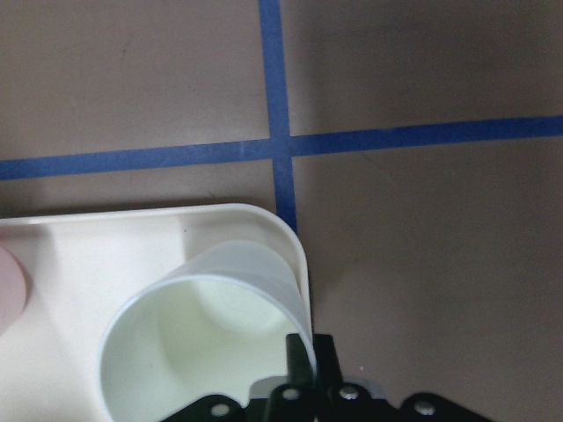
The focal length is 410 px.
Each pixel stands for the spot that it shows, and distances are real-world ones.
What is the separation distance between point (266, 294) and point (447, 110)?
0.416 feet

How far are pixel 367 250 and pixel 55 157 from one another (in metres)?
0.16

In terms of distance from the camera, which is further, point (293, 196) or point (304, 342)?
point (293, 196)

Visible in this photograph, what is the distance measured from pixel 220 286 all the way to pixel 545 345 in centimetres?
18.1

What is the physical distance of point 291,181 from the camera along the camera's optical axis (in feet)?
0.68

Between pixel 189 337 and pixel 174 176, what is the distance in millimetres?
81

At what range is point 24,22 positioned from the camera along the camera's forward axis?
189 millimetres

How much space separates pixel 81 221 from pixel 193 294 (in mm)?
68

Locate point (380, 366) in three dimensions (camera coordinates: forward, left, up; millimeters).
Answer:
(227, -54, -86)

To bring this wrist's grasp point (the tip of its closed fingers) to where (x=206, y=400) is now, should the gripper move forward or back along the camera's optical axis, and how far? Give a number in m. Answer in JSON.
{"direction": "back", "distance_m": 0.053}

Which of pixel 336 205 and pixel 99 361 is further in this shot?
pixel 336 205

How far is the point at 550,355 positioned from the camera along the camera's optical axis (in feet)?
0.74

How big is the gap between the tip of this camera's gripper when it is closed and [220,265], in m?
0.05

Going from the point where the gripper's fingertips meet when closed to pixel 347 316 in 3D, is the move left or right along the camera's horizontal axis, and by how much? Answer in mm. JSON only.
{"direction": "right", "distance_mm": 22}

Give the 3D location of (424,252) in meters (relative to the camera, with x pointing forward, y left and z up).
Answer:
(0.213, -0.073, -0.021)

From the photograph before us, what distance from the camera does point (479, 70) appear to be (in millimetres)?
193

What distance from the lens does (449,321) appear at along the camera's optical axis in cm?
22.1

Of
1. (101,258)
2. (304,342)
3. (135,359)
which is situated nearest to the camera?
(304,342)

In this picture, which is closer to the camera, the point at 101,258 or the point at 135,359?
the point at 135,359

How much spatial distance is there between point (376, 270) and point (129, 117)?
0.15 meters

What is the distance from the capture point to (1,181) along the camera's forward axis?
206 millimetres

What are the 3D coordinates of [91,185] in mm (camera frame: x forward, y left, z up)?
(206, 97, 14)

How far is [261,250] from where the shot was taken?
200 millimetres

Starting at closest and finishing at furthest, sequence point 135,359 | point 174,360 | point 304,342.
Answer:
point 304,342
point 135,359
point 174,360

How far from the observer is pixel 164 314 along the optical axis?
0.20 m

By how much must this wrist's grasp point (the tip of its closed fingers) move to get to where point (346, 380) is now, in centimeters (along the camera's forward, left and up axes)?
(-3.8, -0.6, 0.7)

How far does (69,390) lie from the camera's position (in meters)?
0.23
